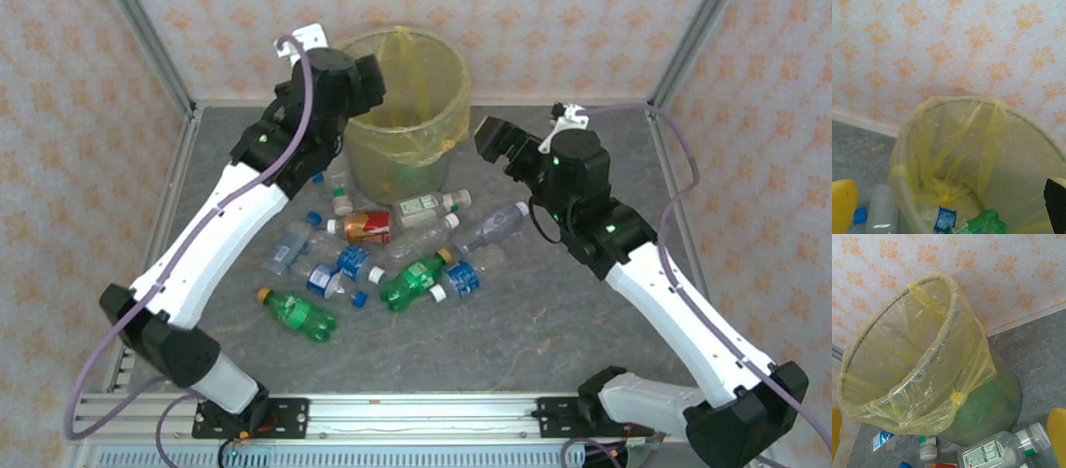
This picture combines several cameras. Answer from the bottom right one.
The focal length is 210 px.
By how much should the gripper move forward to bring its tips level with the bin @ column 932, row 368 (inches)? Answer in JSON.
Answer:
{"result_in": 5.0}
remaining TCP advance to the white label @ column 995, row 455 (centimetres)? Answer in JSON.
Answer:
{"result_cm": 15.4}
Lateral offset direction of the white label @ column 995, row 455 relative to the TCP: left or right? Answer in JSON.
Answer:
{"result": "right"}
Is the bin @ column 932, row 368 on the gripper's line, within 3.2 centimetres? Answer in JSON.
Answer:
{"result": false}
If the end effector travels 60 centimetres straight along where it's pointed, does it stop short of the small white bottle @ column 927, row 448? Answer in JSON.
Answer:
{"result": false}
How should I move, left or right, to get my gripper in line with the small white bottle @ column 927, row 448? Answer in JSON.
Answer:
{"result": "left"}
